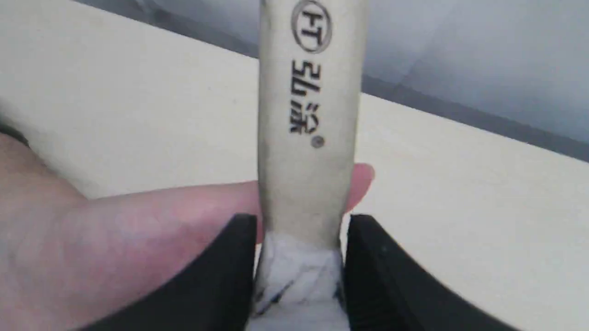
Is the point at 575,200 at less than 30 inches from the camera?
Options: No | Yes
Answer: Yes
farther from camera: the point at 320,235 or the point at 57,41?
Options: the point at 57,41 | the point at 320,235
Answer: the point at 57,41
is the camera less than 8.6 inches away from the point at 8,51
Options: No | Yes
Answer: No
